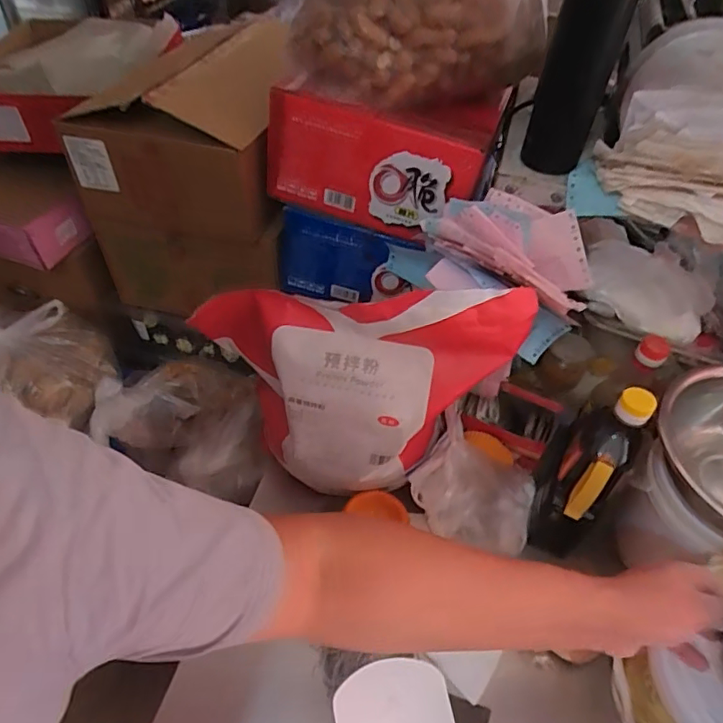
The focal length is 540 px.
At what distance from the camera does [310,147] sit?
647 mm

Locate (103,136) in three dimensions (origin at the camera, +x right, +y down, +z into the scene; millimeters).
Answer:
(-331, -290, 690)

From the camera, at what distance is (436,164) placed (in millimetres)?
603

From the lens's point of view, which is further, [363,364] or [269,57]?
[269,57]

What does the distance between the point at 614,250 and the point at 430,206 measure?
0.274m

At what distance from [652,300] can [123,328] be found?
33.09 inches

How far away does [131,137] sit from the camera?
26.77 inches

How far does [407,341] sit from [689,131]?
333 millimetres

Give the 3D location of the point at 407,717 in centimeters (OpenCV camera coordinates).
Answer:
(4.9, 37.4, 56.4)

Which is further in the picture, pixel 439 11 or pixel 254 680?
pixel 254 680

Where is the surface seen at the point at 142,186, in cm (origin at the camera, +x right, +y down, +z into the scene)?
(-29.5, -23.6, 72.3)

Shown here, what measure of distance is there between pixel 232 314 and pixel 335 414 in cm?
14.1

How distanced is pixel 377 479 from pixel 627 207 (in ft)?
1.274

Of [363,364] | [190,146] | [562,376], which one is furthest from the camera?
[562,376]

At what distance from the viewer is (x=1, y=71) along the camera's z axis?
0.709m

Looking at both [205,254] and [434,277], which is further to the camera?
[205,254]

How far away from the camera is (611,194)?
54.1cm

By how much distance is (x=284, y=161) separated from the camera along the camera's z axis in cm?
68.2

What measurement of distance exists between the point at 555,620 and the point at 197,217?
0.637 metres

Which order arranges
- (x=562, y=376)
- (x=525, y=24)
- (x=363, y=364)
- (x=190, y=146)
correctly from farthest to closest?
(x=562, y=376) → (x=190, y=146) → (x=525, y=24) → (x=363, y=364)

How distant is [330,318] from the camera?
0.508 meters

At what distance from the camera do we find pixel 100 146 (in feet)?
2.275

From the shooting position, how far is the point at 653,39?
1.710 ft
